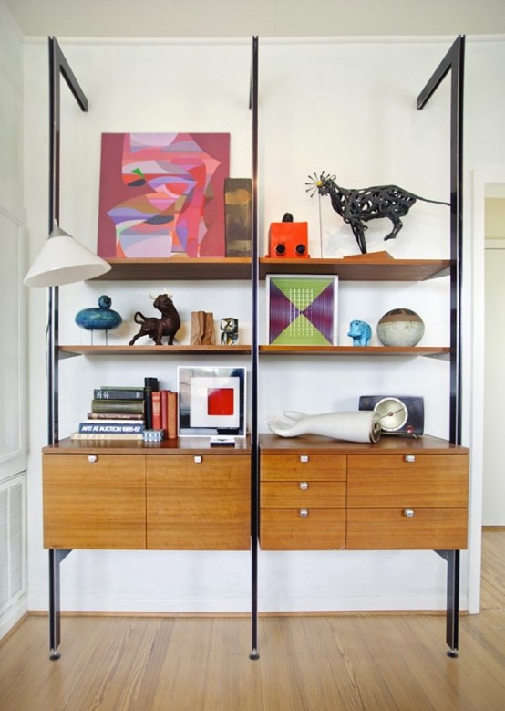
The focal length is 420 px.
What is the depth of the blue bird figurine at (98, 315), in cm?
195.3
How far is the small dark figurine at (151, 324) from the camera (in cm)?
194.8
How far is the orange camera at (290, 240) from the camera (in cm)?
192.2
